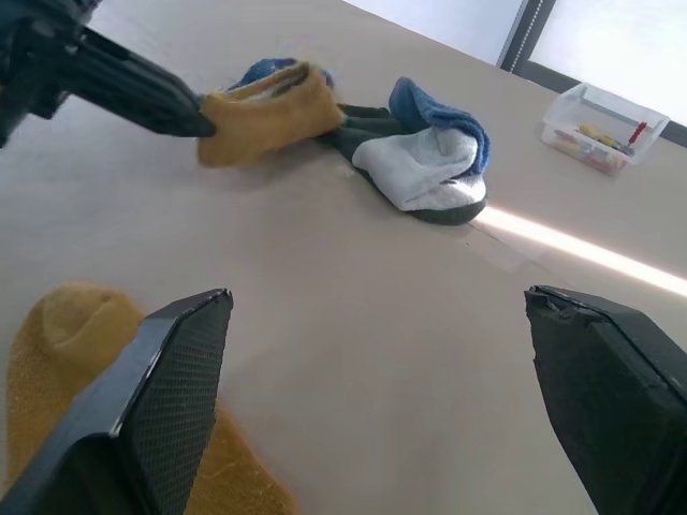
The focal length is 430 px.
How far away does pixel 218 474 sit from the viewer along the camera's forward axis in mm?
153

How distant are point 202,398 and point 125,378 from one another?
22 mm

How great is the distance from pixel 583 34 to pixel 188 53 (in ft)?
1.964

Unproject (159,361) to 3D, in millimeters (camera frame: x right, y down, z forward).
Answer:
(-28, 16, 65)

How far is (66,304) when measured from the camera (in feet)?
0.606

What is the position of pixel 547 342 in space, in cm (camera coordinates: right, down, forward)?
(4.4, 1.8, 8.8)

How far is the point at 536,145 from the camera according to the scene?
43.6 cm

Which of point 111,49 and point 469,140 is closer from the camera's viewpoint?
point 111,49

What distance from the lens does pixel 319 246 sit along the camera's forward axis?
268 mm

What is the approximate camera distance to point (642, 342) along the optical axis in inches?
2.60

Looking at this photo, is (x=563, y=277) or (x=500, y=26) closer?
(x=563, y=277)

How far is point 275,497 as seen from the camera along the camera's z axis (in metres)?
0.152

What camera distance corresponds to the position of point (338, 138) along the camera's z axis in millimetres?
345

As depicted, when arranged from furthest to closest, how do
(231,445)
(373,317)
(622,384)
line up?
(373,317)
(231,445)
(622,384)

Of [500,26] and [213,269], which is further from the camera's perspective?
[500,26]

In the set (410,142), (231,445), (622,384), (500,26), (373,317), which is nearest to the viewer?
(622,384)

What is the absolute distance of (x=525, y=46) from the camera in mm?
702

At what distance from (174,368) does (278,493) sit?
0.108 metres

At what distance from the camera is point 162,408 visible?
0.065m

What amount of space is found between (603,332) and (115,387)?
7.8 centimetres

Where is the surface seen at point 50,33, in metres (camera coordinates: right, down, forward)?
(-0.129, -0.100, 0.187)

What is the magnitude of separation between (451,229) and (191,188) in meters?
0.184
